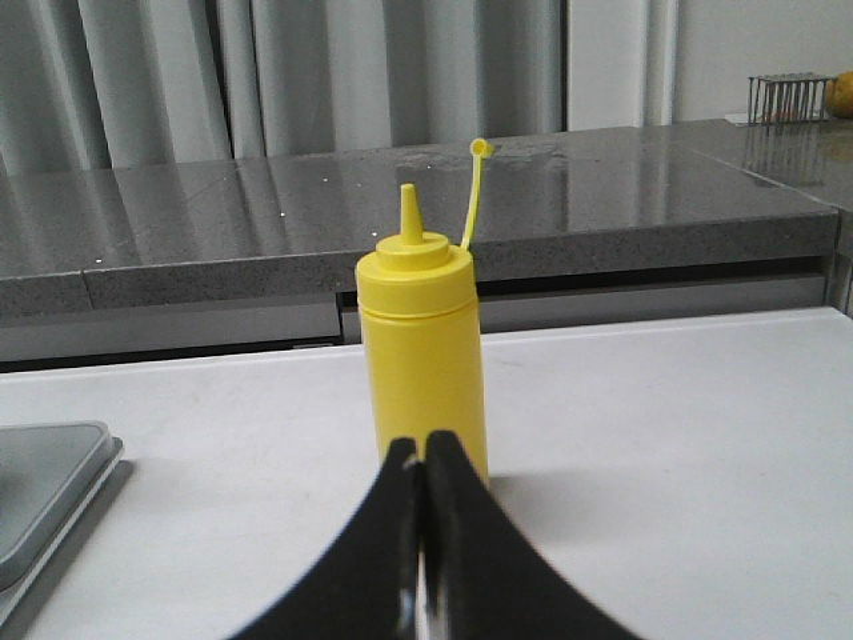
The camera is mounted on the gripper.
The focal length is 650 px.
<question>Is there more horizontal room between the scale at pixel (55,466) and the right edge of the photo than between it and the left edge?</question>
<answer>Yes</answer>
<question>Would turning the camera left reduce the error in centring the scale at pixel (55,466)?</question>
<answer>Yes</answer>
